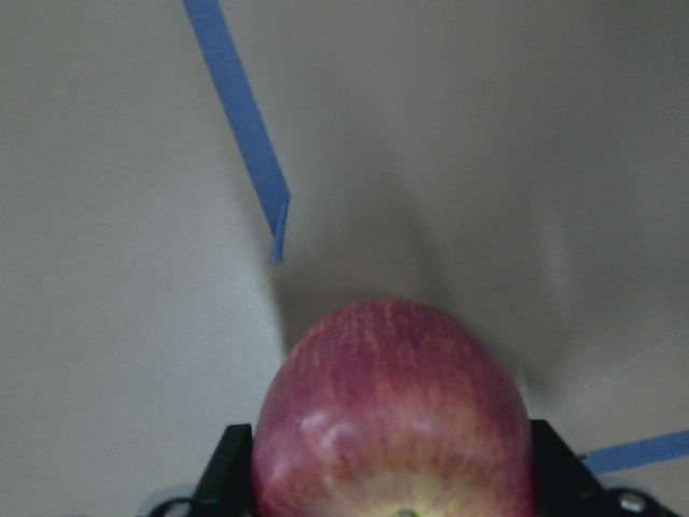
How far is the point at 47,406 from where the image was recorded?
0.186m

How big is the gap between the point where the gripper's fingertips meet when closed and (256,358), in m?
0.050

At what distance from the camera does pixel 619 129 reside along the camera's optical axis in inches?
5.41

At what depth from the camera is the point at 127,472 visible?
191 mm

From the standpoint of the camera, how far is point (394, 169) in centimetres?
14.7

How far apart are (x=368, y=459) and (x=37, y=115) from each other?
14.2cm

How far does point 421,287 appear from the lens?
15.6cm

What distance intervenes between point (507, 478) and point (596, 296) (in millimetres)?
68

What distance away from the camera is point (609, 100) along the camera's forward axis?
0.445ft

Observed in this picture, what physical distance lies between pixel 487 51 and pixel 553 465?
0.108 metres

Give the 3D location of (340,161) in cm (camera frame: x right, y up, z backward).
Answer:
(-0.2, 2.9, -14.8)

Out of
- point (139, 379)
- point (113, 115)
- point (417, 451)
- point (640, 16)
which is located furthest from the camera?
point (139, 379)

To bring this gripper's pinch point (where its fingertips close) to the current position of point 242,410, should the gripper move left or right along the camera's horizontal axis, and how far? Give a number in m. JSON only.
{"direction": "left", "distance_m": 0.048}

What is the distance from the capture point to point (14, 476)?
0.650 feet

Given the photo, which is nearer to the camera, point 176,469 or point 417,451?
point 417,451

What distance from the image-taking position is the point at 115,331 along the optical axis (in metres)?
0.174

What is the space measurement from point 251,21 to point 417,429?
11.6 cm

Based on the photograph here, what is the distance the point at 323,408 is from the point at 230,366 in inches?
2.72

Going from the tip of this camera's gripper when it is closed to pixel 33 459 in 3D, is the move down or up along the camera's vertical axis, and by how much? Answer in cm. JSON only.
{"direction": "down", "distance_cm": 2.1}

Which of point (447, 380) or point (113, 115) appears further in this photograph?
point (113, 115)

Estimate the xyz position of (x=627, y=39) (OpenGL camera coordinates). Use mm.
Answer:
(74, 58, -131)

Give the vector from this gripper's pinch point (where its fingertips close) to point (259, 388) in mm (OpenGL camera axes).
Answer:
(-42, 13, -13)

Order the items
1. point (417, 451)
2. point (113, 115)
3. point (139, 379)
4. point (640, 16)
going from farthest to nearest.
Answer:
point (139, 379)
point (113, 115)
point (640, 16)
point (417, 451)

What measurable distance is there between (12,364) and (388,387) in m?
0.150

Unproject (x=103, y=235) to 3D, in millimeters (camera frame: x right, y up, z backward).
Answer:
(-80, 8, -164)

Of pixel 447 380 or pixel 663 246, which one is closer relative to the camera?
pixel 447 380

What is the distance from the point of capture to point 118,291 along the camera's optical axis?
0.169m
